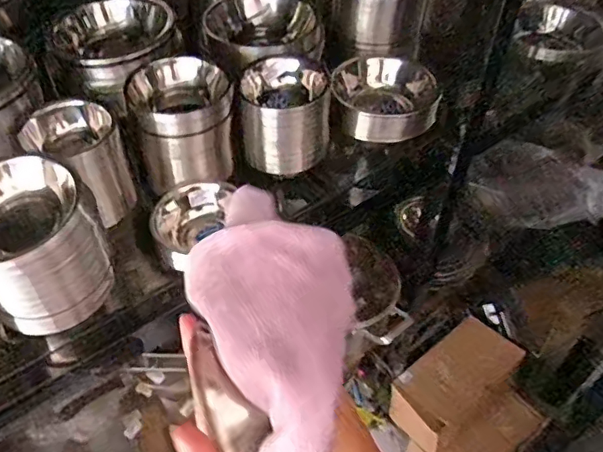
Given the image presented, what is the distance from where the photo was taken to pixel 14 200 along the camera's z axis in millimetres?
479

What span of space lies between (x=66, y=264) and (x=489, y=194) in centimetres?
106.3

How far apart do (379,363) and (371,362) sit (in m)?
0.022

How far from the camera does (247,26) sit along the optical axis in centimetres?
78.9

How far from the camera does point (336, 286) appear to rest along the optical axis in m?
0.304

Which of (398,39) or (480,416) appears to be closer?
(398,39)

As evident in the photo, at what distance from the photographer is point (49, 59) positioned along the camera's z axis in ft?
2.204

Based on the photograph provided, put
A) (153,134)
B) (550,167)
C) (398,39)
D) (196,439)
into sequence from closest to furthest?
(196,439) → (153,134) → (398,39) → (550,167)

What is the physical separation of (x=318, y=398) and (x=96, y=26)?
65.2 centimetres

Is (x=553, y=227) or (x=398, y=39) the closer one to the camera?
(x=398, y=39)

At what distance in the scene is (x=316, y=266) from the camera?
0.988ft

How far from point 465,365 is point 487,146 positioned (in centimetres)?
54.9

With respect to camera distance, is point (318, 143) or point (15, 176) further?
point (318, 143)

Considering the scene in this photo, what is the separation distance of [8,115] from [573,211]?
1202 mm

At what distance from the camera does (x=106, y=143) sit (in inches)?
23.39

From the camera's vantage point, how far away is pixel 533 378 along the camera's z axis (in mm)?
1463

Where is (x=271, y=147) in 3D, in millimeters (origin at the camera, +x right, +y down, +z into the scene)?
(-43, -105, 692)

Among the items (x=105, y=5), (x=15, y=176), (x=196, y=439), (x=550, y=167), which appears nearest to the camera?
(x=196, y=439)

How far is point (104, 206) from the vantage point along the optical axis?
62.7cm

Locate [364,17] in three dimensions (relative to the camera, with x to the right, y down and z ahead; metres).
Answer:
(0.095, -0.326, 0.805)

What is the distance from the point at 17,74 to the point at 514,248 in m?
1.191

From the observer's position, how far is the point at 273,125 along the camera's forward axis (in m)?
0.665

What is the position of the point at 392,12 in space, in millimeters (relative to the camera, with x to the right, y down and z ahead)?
(138, -335, 813)
